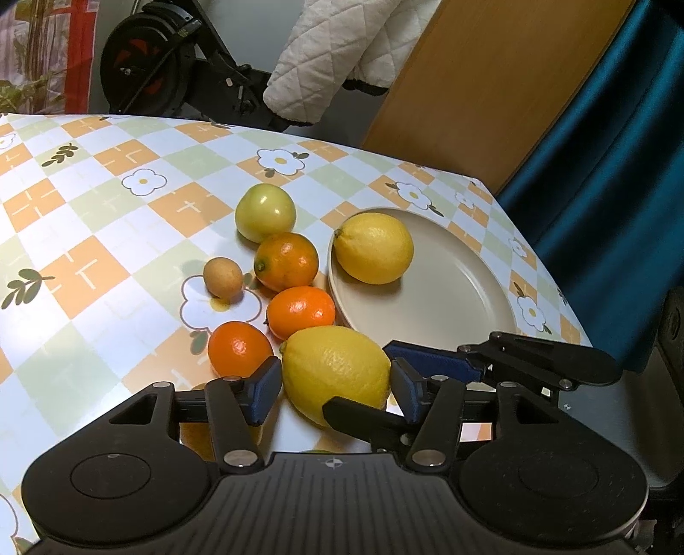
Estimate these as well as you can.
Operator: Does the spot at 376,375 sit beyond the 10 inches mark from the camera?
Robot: no
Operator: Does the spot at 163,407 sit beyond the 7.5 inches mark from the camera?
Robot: no
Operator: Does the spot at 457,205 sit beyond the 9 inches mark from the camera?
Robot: yes
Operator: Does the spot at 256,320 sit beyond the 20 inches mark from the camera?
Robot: no
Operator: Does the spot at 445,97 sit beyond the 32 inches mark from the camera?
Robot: no
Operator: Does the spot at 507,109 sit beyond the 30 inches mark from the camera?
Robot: no
